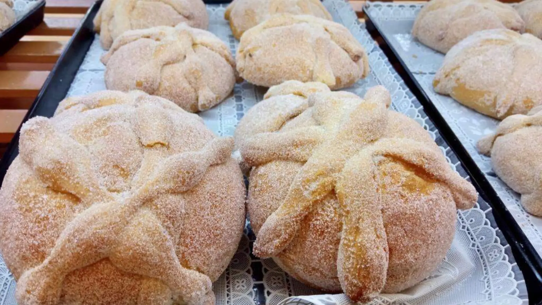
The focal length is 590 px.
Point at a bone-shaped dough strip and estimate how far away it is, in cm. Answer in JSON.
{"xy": [361, 230], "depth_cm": 31.8}
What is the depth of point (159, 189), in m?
0.32
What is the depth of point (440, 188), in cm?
34.4
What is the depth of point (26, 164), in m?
0.33
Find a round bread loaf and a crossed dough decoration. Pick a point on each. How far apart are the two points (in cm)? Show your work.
Round bread loaf: pixel (347, 190), depth ~ 32.3 cm
Crossed dough decoration: pixel (333, 169), depth ~ 33.0 cm
Gap across the image ~ 1.3 cm
Depth gap = 33.0 - 32.3 = 0.7 cm
Total distance = sqrt(gap across the image**2 + depth gap**2) = sqrt(1.3**2 + 0.7**2) = 1.5 cm
